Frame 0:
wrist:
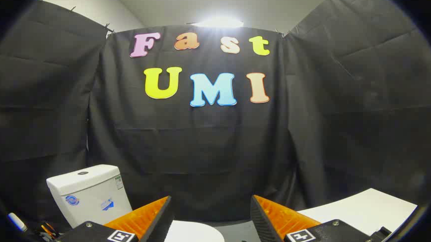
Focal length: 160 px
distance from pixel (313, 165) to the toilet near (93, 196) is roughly 1.196 m
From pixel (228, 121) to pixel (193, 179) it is 0.598 m.
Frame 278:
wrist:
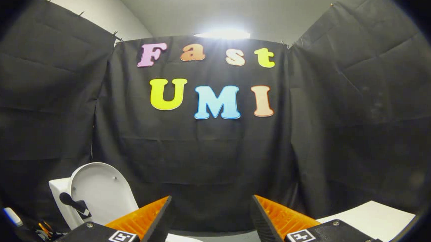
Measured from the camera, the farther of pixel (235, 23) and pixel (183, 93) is pixel (235, 23).
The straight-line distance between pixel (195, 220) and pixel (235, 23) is 3.079 m.
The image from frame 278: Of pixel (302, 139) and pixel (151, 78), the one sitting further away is pixel (151, 78).
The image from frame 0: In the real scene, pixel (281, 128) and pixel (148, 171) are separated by 1.130 m, point to point.
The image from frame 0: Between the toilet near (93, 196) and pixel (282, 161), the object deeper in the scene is pixel (282, 161).
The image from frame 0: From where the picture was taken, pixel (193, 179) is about 1.165 m away.
